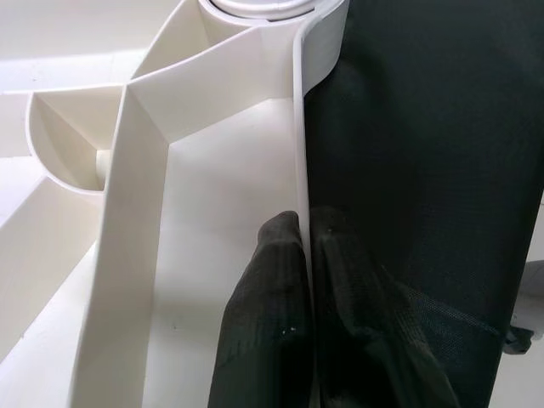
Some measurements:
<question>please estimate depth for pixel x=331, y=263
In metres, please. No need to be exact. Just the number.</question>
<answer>0.07</answer>
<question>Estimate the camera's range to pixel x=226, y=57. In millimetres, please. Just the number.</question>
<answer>143</answer>
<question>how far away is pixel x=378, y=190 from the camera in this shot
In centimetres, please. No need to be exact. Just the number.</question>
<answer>14</answer>
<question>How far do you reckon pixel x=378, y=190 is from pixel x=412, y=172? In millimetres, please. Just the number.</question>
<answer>17</answer>
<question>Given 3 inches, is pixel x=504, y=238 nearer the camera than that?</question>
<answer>no</answer>
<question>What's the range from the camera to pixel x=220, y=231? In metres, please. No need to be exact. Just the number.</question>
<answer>0.14</answer>
